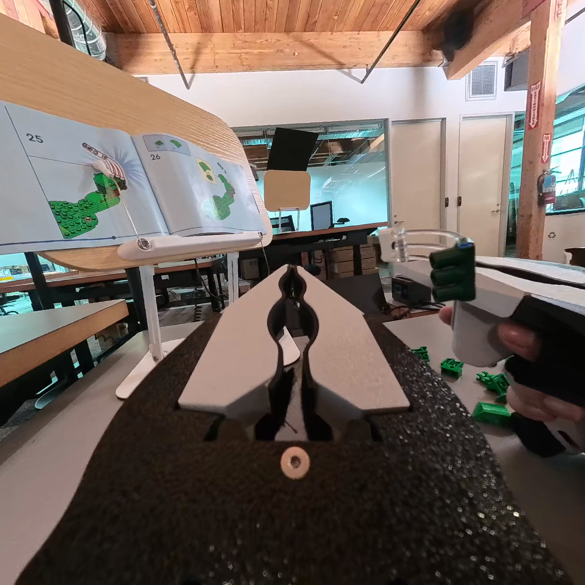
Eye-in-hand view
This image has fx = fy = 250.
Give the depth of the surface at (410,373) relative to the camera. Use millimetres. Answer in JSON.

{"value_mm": 73}

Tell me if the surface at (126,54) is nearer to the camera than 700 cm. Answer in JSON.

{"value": true}

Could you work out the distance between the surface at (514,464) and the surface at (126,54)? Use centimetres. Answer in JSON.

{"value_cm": 463.3}

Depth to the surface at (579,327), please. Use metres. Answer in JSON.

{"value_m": 0.103}

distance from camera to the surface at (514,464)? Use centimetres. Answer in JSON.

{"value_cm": 15.6}

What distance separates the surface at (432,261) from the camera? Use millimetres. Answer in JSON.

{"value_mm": 127}

